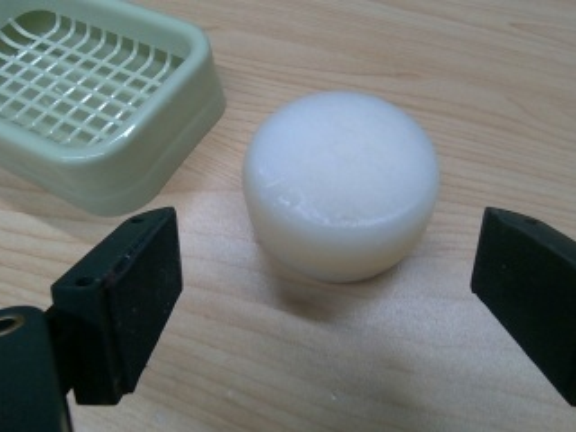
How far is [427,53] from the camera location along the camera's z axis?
0.207 metres

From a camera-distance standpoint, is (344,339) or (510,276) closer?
(510,276)

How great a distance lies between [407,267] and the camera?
0.476 ft

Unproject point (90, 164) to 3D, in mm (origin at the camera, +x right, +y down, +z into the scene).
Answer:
(-67, -18, 134)

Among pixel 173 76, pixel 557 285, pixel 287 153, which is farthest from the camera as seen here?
pixel 173 76

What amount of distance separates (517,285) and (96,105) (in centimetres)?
17.5

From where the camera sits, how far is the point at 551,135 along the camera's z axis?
0.580 ft

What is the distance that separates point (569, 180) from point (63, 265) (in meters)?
0.208

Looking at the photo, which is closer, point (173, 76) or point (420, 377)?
point (420, 377)

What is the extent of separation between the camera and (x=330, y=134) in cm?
12.6

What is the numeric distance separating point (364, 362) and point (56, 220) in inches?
5.13

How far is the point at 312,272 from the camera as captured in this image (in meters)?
0.129

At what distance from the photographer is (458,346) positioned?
0.130 metres

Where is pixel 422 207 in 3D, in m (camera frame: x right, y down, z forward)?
(0.041, -0.002, 0.118)

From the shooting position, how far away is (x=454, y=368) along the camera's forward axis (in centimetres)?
12.7

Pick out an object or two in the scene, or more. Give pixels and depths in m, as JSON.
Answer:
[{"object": "round white soap bar", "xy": [341, 180], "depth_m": 0.118}]

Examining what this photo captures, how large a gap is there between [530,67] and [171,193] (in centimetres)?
19.1

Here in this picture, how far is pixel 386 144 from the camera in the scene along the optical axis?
0.406 feet
